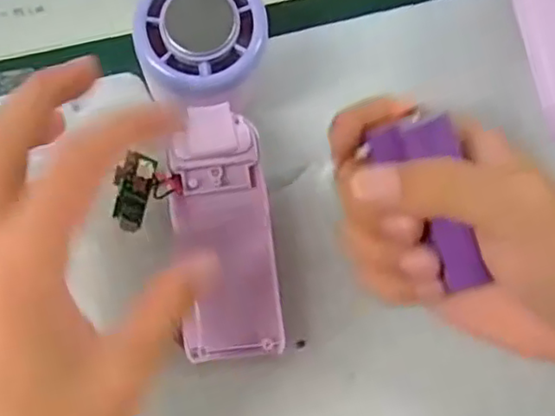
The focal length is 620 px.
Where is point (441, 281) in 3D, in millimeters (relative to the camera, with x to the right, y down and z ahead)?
(62, 28, 242)

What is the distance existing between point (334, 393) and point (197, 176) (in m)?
0.12

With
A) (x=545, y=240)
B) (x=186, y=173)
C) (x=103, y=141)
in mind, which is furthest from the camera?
(x=186, y=173)

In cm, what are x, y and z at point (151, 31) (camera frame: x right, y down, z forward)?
(-5.3, -7.3, 26.1)

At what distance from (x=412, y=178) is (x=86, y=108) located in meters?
0.17

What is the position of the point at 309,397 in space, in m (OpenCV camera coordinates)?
(0.015, 0.088, 0.286)

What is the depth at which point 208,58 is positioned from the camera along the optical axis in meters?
0.26

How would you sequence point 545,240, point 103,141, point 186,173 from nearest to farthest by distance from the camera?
point 103,141 < point 545,240 < point 186,173

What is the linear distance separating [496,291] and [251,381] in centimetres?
11.6

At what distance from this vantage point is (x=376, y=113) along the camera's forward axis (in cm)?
25.1

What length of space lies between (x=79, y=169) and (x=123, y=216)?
0.317ft

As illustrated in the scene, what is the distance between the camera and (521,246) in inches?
8.69

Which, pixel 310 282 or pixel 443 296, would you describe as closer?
pixel 443 296

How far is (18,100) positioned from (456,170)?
147 mm

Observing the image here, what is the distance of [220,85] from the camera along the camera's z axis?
0.27m

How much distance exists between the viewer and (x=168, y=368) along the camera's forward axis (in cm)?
27.8

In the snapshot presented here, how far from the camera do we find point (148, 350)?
0.637ft

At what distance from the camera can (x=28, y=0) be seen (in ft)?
1.06

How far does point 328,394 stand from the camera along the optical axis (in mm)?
286

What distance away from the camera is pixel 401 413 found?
0.28 m

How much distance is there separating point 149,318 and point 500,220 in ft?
0.40

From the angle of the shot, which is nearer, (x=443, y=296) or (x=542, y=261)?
(x=542, y=261)
